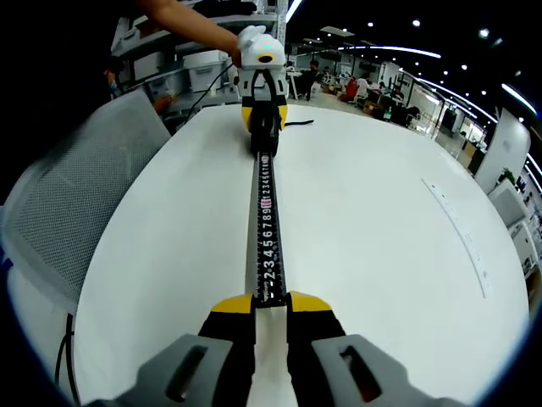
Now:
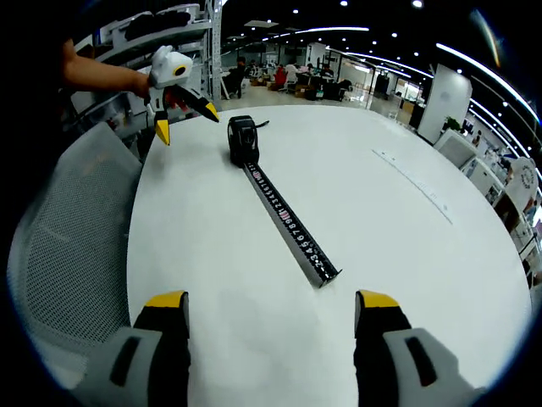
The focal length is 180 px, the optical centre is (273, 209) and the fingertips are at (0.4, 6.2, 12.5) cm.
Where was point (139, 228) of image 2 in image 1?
[134, 192]
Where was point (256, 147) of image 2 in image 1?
[276, 135]
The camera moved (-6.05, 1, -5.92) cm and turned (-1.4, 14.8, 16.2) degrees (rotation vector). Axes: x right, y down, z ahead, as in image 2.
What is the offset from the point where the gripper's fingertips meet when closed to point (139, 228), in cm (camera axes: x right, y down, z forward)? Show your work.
In image 1: (134, 192)
Lens distortion: too large to triangulate
Estimated depth ≈ 21.7 cm
Right of the camera ≈ -20.6 cm
Down from the camera ≈ 3.0 cm
Offset = (right, down, depth) - fingertips = (-20.6, 3.0, 21.7) - (0.4, 6.2, 12.5) = (-21.0, -3.2, 9.2) cm
Would the fingertips close on that exact spot? no
